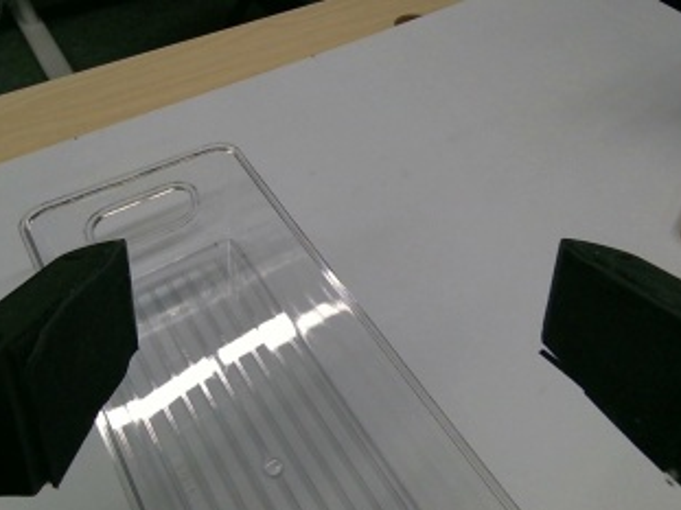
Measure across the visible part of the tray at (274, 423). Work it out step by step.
True size: about 14.3 cm
Opposite edges: (126, 485), (357, 305)
Apparent size = sqrt((357 - 126)^2 + (485 - 305)^2) = 293 px
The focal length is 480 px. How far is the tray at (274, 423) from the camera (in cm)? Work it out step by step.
Distance = focal length * true size / apparent size = 480 * 14.3 / 293 = 23.4 cm
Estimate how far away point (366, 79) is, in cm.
38.6
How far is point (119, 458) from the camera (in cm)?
21.2
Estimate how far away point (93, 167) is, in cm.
30.9
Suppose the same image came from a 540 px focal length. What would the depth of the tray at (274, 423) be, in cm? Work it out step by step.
Distance = focal length * true size / apparent size = 540 * 14.3 / 293 = 26.4 cm
